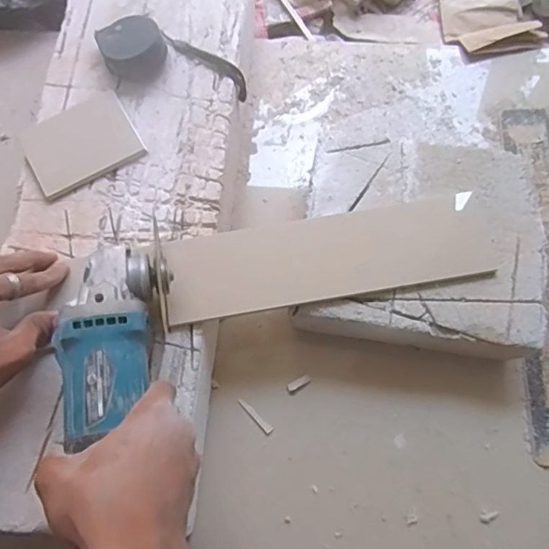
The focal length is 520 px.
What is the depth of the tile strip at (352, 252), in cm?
48.7
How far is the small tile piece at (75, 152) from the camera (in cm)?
52.4
